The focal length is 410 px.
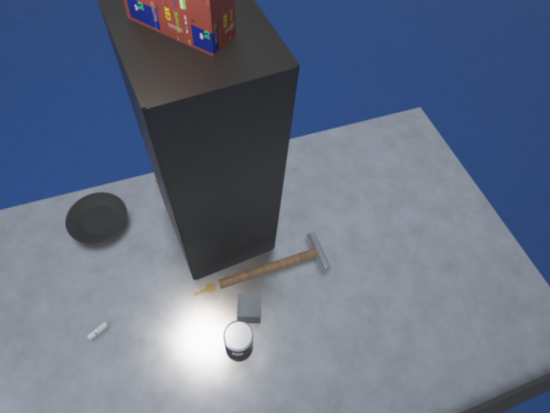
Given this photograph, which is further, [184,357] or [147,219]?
[147,219]

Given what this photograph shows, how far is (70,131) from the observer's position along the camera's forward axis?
2.25 m

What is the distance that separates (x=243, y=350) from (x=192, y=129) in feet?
1.65

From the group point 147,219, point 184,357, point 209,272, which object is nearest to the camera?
point 184,357

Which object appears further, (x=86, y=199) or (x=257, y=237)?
(x=86, y=199)

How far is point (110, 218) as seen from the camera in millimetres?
1149

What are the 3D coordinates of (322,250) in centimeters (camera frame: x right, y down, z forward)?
(12.8, 11.8, 111.5)

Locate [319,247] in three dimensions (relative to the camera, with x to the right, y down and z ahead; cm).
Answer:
(12.0, 11.1, 111.6)

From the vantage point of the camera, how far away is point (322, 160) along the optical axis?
130.4cm

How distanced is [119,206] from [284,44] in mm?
741

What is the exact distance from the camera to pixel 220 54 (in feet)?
1.98

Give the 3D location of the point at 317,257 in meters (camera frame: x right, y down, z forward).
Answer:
(0.116, 0.136, 1.107)

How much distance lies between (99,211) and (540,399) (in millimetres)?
1834

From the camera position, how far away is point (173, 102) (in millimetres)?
553

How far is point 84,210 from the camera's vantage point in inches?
45.46

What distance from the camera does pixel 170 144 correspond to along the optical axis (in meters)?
0.62

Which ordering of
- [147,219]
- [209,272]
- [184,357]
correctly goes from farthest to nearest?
[147,219], [209,272], [184,357]

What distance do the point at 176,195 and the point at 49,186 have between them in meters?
1.64

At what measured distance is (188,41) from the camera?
1.982 feet

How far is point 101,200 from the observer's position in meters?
1.17

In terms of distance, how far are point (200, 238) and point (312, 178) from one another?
486mm

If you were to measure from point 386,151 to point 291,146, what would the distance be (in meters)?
0.31
